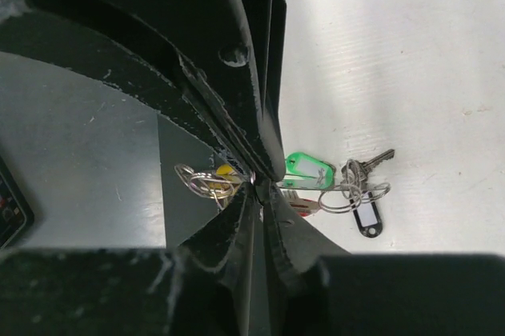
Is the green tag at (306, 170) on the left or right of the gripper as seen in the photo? right
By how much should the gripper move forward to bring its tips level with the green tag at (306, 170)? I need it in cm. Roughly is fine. 12
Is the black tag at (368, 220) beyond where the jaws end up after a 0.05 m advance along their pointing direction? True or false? True.
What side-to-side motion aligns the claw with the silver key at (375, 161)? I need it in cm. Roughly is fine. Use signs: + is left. -11
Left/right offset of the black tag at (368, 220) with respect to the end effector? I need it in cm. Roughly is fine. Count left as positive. -10
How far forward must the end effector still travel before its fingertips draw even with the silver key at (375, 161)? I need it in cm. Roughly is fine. 12
